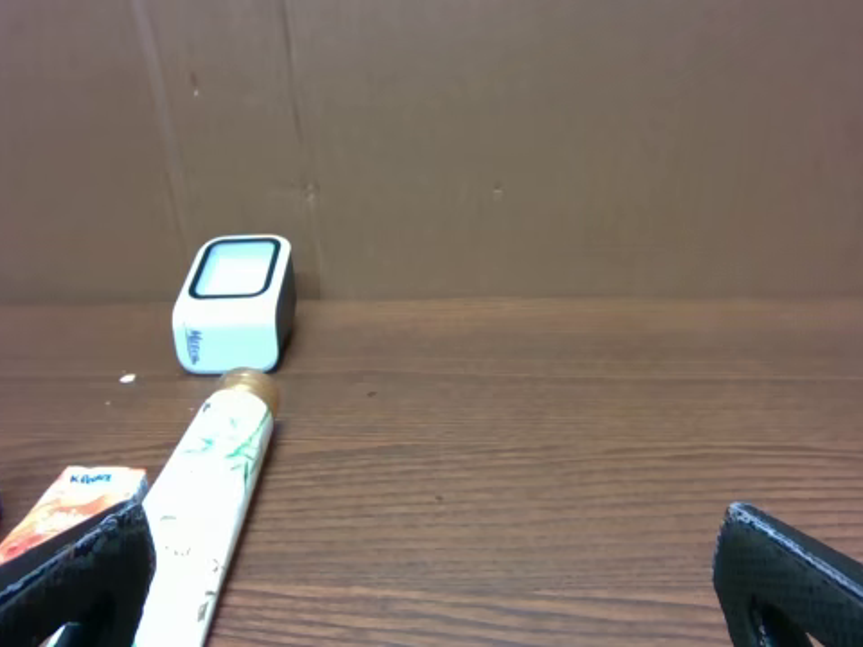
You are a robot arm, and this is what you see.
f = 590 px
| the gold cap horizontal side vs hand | Left. |
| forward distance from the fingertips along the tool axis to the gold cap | 29.4 cm. |
